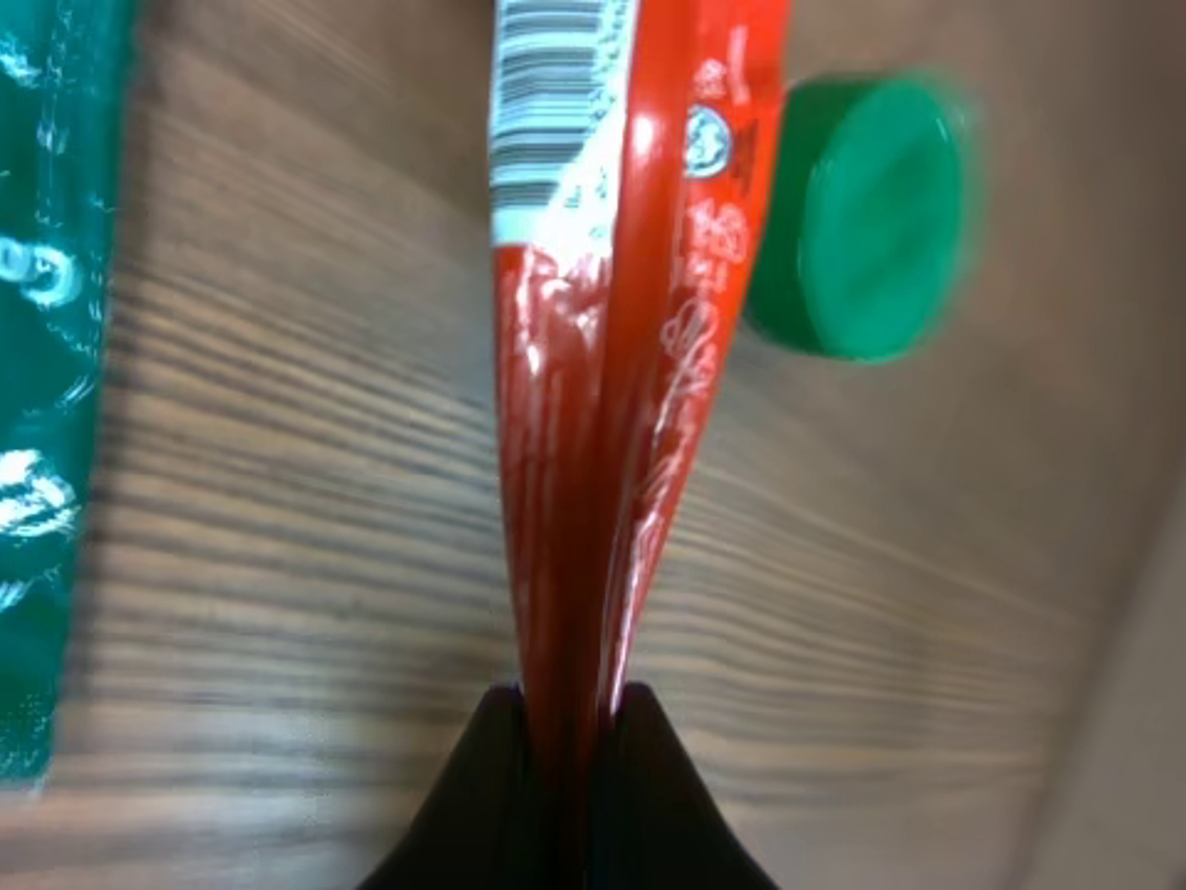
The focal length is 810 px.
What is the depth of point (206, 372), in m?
0.186
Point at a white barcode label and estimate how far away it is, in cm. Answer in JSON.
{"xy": [559, 194], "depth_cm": 8.2}
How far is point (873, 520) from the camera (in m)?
0.394
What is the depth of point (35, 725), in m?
0.171
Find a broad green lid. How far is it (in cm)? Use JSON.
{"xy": [873, 189], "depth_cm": 18.5}
